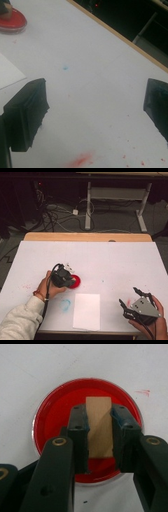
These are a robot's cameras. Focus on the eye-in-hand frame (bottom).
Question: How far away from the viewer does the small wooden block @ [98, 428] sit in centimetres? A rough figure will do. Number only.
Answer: 9

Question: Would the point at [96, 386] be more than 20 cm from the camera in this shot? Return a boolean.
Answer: False

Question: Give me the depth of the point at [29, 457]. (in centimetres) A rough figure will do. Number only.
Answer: 12

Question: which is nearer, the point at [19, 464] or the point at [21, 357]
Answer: point at [19, 464]

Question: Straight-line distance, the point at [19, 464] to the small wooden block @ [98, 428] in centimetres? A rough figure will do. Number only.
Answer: 7

